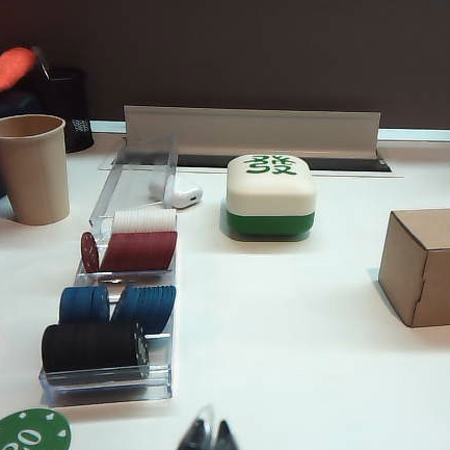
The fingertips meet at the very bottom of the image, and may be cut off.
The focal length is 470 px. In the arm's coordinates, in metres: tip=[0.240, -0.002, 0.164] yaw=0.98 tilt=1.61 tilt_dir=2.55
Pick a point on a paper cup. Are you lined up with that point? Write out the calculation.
Paper cup: at (27, 166)
Going straight down, the gripper lands: below the picture
Error right in the picture ~ -0.206 m
Error up in the picture ~ 0.358 m
Picture right, in the arm's axes = (cos(yaw), sin(yaw)) = (cos(0.98), sin(0.98)) = (0.557, 0.830)
Picture up, in the arm's axes = (-sin(yaw), cos(yaw)) = (-0.830, 0.557)
Move = error right * picture right + error up * picture up = -0.206 * (0.557, 0.830) + 0.358 * (-0.830, 0.557) = (-0.412, 0.028) m
New position = tip + move = (0.240, -0.002) + (-0.412, 0.028) = (-0.172, 0.026) m
Length of the move = sqrt((-0.412)**2 + 0.028**2) = 0.413 m
Lined up (within 0.02 m)? 0.413 >= 0.02, so no
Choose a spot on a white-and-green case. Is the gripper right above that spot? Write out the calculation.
White-and-green case: at (270, 193)
Going straight down, the gripper lands: below the picture
Error right in the picture ~ 0.019 m
Error up in the picture ~ 0.345 m
Picture right, in the arm's axes = (cos(yaw), sin(yaw)) = (cos(0.98), sin(0.98)) = (0.557, 0.830)
Picture up, in the arm's axes = (-sin(yaw), cos(yaw)) = (-0.830, 0.557)
Move = error right * picture right + error up * picture up = 0.019 * (0.557, 0.830) + 0.345 * (-0.830, 0.557) = (-0.276, 0.208) m
New position = tip + move = (0.240, -0.002) + (-0.276, 0.208) = (-0.036, 0.206) m
Length of the move = sqrt((-0.276)**2 + 0.208**2) = 0.346 m
Lined up (within 0.02 m)? 0.346 >= 0.02, so no
